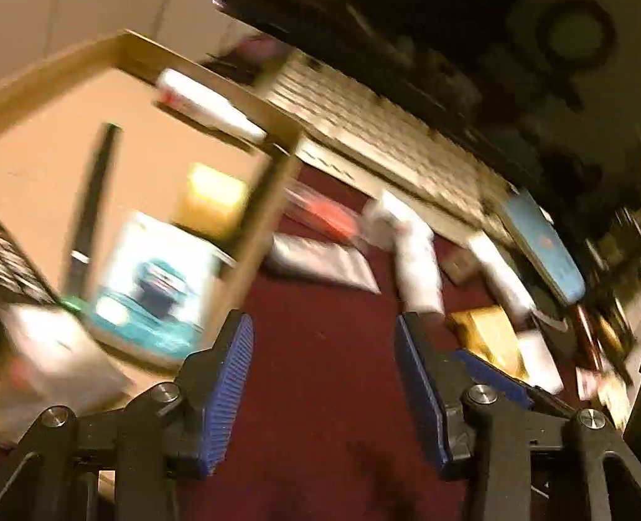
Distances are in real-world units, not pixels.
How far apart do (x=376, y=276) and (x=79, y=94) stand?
289 mm

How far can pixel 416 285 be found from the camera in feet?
0.944

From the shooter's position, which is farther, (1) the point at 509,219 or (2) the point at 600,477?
(1) the point at 509,219

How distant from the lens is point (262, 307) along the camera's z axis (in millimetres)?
236

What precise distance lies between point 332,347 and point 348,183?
180 mm

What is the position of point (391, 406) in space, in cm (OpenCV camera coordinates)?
(4.6, 9.7, 23.9)

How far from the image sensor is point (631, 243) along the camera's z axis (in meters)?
0.250

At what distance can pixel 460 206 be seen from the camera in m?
0.414

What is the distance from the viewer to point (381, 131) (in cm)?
40.8

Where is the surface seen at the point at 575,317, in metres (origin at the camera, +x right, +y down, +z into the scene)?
(0.343, 0.084, 0.431)

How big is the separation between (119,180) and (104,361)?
0.447 ft

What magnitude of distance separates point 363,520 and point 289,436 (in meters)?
0.066

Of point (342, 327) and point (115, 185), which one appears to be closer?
point (115, 185)

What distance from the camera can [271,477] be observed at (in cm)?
17.3

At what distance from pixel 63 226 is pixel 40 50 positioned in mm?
1090

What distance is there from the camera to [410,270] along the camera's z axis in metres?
0.297

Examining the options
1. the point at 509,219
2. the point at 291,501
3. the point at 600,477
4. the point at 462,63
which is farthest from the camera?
the point at 509,219

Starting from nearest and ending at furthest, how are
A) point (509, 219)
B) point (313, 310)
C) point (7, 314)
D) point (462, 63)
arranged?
point (7, 314) → point (313, 310) → point (462, 63) → point (509, 219)

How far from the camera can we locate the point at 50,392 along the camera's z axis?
106mm

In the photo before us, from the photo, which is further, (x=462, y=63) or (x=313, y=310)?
(x=462, y=63)

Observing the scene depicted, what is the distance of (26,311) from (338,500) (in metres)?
0.176

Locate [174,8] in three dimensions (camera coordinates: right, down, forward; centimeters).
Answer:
(-66.0, -111.1, 135.1)

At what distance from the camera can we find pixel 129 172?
23.5cm
